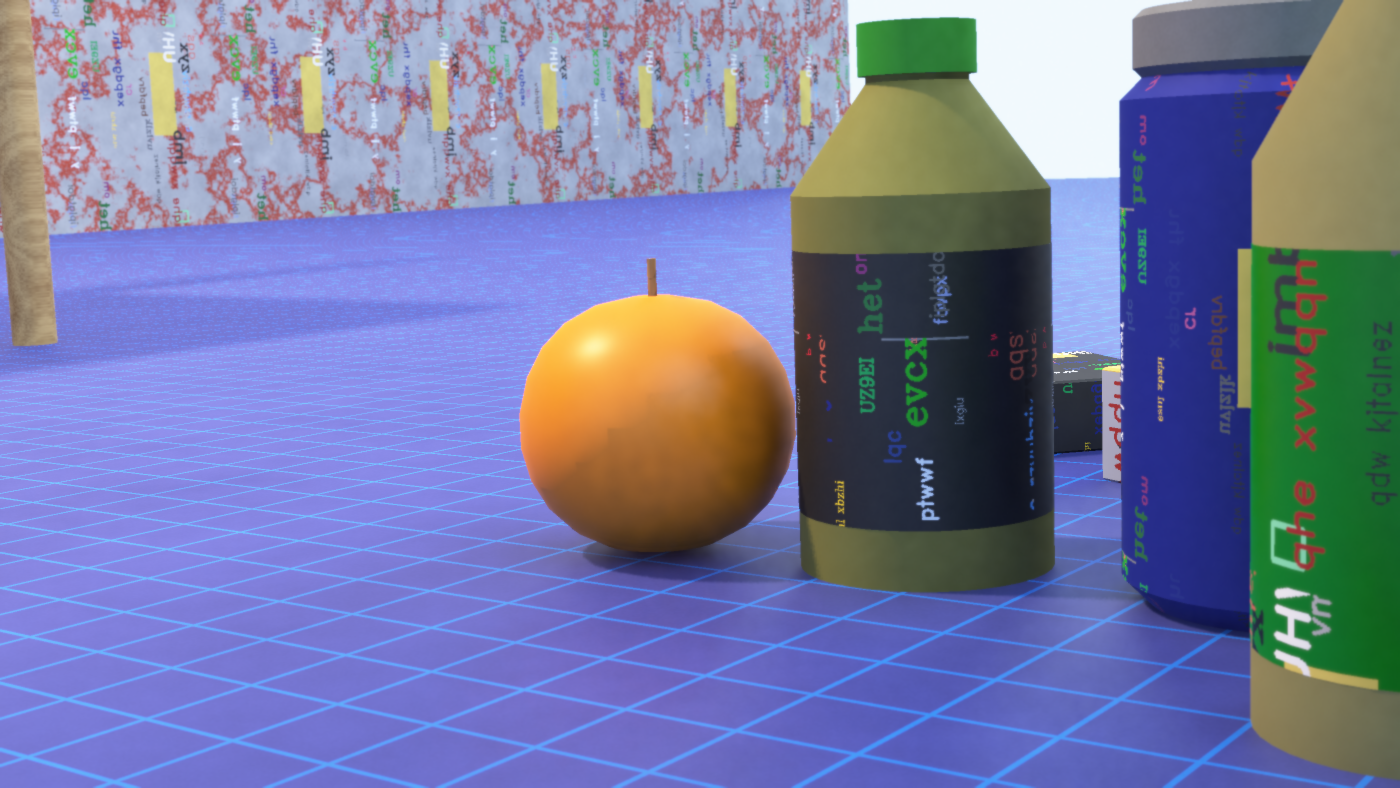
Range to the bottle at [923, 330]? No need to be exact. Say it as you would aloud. seventeen inches
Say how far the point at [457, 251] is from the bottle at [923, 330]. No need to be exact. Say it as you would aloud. seventy-three inches
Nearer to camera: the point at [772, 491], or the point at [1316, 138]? the point at [1316, 138]
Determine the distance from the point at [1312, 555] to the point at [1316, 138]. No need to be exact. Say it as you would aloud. three inches
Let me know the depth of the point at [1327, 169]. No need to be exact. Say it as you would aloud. twelve inches
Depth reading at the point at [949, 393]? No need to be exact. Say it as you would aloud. seventeen inches
